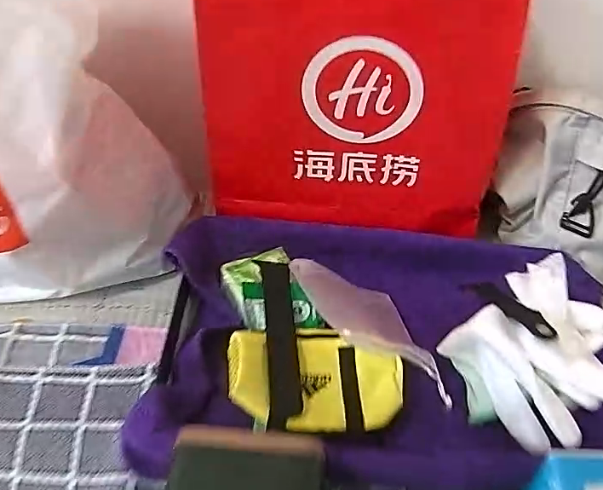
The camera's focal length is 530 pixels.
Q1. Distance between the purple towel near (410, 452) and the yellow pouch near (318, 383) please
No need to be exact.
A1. That's roughly 7 cm.

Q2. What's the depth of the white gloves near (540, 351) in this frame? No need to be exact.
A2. Depth: 30 cm.

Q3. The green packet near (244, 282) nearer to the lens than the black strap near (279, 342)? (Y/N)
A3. N

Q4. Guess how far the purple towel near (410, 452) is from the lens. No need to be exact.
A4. Maybe 30 cm.

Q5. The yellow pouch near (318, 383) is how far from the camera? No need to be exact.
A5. 32 cm or so.

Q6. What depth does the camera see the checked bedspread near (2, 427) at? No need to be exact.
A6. Roughly 31 cm from the viewpoint.

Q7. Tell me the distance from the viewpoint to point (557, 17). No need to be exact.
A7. Close to 44 cm.

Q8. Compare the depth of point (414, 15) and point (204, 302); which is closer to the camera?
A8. Point (414, 15) is in front.

